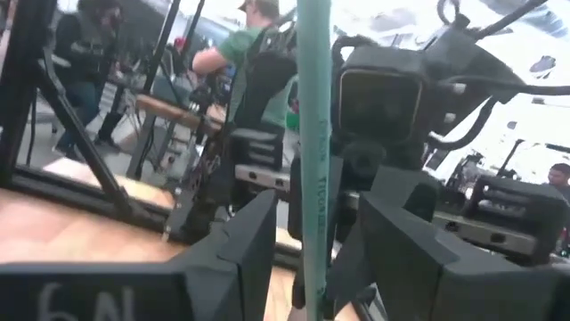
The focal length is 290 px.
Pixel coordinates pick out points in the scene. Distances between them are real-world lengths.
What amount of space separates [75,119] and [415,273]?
1.992 ft

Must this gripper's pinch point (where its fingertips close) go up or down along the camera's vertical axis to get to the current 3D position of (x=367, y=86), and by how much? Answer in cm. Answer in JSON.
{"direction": "up", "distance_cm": 6.1}

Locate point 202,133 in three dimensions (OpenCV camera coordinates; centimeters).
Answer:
(-53.4, -16.6, 187.2)

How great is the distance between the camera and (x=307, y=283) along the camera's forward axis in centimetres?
10.1

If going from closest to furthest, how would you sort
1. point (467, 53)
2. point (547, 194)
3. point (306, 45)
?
point (306, 45) → point (547, 194) → point (467, 53)

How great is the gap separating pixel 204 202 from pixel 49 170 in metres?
0.334

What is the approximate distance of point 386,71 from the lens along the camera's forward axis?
162 mm

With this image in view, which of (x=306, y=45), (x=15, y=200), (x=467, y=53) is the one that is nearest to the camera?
(x=306, y=45)

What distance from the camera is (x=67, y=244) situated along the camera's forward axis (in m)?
0.455

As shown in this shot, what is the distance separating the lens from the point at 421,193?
14.6 cm

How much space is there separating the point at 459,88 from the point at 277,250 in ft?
1.888

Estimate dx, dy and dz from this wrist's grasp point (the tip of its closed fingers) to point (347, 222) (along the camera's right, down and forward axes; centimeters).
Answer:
(2.9, 2.1, 7.2)

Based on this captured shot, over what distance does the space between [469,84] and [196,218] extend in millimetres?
526

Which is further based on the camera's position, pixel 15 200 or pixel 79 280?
pixel 15 200

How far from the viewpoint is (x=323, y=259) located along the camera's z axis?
0.312ft

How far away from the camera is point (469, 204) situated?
0.159 metres

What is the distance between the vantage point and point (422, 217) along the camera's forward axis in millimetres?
149

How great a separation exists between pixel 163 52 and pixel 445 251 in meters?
2.208

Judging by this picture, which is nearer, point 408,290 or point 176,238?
point 408,290

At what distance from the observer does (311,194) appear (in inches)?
3.21

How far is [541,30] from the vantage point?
10.930 ft

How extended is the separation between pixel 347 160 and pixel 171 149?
3284mm

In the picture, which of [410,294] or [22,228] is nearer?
[410,294]

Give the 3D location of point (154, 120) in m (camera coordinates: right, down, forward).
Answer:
(-0.831, -0.243, 1.833)

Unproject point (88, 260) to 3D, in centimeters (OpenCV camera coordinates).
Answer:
(-30.5, 15.8, 44.5)

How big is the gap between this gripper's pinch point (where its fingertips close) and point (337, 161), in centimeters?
5.9

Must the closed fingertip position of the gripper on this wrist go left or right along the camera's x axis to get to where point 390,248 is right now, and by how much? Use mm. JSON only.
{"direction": "right", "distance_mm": 19}
